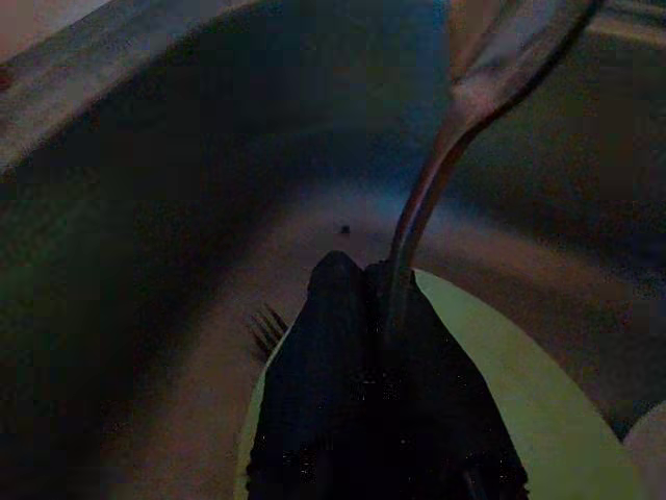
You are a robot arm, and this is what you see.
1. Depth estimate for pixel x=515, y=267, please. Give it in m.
0.319 m.
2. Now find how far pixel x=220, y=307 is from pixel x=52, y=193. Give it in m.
0.144 m.
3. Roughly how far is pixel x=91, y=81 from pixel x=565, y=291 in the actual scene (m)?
0.324 m.
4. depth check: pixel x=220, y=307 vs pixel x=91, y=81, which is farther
Pixel x=220, y=307.
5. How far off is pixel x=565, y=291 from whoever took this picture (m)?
0.310 m.
